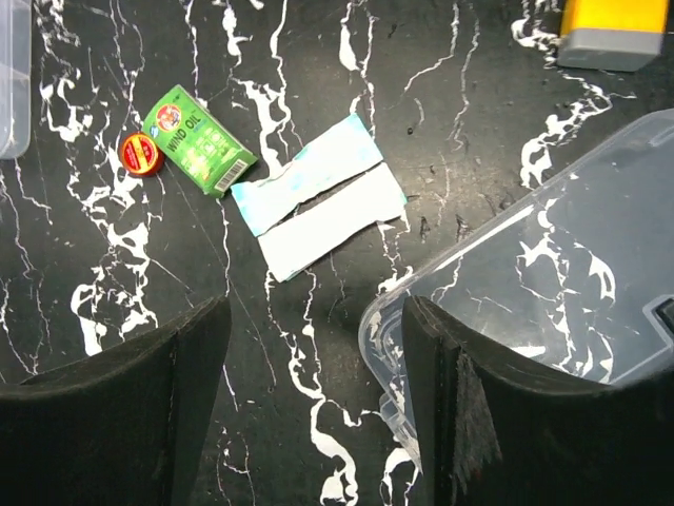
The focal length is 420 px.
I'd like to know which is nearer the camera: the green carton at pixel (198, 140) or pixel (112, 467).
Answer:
Pixel (112, 467).
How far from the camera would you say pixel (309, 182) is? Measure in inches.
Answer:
Approx. 9.4 inches.
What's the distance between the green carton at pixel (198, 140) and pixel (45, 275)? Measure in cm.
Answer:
Approx. 14.0 centimetres.
